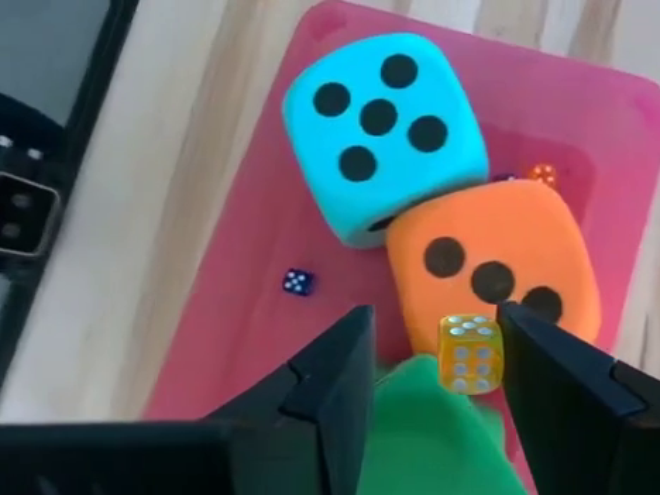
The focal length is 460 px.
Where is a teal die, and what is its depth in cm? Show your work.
Location: (375, 134)
Edge pixels: (303, 175), (465, 94)
Span in pixels = √((465 − 303)² + (175 − 94)²) = 181 px
Real span ≈ 8.0 cm
Distance from the camera = focal length × real span ÷ span in pixels = 460 × 8.0 ÷ 181 = 20.3 cm
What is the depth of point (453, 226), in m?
0.191
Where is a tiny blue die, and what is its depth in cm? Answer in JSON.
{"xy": [294, 282], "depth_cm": 26.9}
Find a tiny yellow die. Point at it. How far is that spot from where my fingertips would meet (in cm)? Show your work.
Where the fingertips would meet: pixel (444, 331), depth ≈ 10.9 cm
Tiny yellow die: pixel (471, 351), depth ≈ 9.6 cm
Ahead = object depth − fingertip depth = 9.6 − 10.9 = -1.3 cm
Right of the fingertips ≈ 0.4 cm
Down from the fingertips ≈ 0.2 cm
Straight-line distance = √(ahead² + right² + down²) = √((-1.3)² + 0.4² + 0.2²) = 1.4 cm
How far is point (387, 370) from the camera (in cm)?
26.2
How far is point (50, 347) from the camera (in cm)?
28.1
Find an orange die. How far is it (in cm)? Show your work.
Location: (495, 275)
Edge pixels: (394, 272), (588, 258)
Span in pixels = √((588 − 394)² + (272 − 258)²) = 195 px
Real span ≈ 8.0 cm
Distance from the camera = focal length × real span ÷ span in pixels = 460 × 8.0 ÷ 195 = 18.9 cm
